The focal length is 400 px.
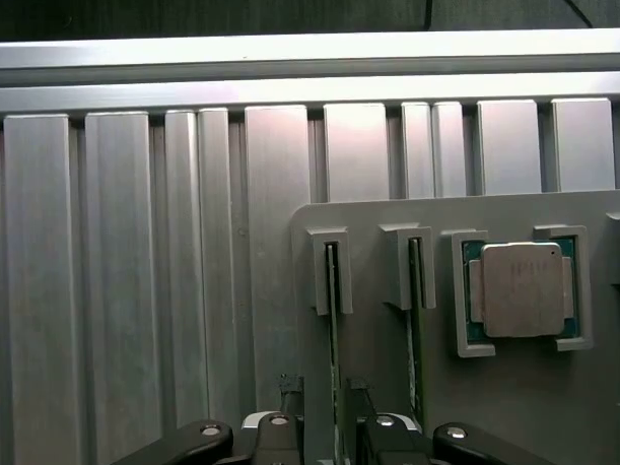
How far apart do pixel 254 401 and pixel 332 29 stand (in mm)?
1080

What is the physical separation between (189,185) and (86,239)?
0.057 metres

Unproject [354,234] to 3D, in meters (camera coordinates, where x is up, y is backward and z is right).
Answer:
(-0.001, -0.195, 0.022)

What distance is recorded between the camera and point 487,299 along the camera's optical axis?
0.182 metres

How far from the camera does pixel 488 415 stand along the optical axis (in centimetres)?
19.4

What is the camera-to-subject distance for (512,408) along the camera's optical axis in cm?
19.5

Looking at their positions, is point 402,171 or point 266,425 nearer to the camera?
point 266,425

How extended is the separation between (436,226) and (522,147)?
0.064 meters

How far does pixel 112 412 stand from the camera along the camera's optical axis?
19.2cm

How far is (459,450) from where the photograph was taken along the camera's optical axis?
8.6 cm

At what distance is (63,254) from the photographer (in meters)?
0.193

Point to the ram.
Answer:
(335, 337)

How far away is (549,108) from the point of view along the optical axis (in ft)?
0.694

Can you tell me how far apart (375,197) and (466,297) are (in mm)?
64

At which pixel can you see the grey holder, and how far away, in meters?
[376,219], 0.195 meters

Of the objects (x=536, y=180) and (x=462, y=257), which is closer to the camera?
(x=462, y=257)

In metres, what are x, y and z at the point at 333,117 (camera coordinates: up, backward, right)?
(0.058, -0.203, 0.012)

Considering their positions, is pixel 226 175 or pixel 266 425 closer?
pixel 266 425

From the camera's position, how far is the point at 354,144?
0.202m
